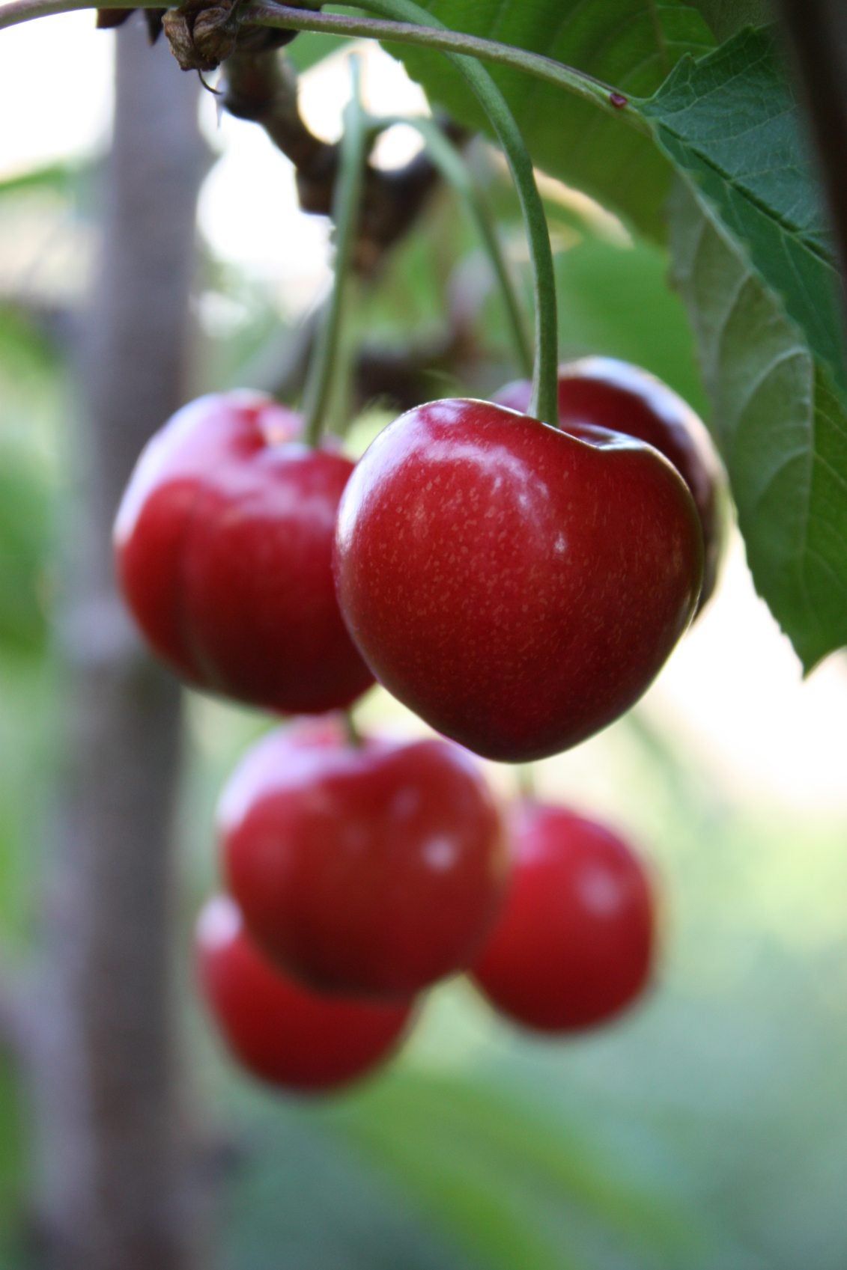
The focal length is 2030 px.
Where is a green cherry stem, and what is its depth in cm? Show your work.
Location: (341, 263)
Edges: (314, 442), (356, 57)
Apparent size = √((356 - 314)² + (442 - 57)²) = 387 px
Actual size ≈ 3.0 cm
Depth = focal length × actual size / apparent size = 2030 × 3.0 / 387 = 15.7 cm
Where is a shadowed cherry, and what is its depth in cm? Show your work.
Location: (240, 555)
Edges: (198, 400), (282, 710)
Apparent size = √((282 - 198)² + (710 - 400)²) = 321 px
Actual size ≈ 2.5 cm
Depth = focal length × actual size / apparent size = 2030 × 2.5 / 321 = 15.8 cm
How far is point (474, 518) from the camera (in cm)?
12.0
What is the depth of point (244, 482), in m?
0.15
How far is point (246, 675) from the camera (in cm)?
15.5
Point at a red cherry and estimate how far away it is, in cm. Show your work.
Location: (514, 573)
Edges: (344, 499), (674, 641)
Apparent size = √((674 - 344)² + (641 - 499)²) = 359 px
Actual size ≈ 2.2 cm
Depth = focal length × actual size / apparent size = 2030 × 2.2 / 359 = 12.4 cm
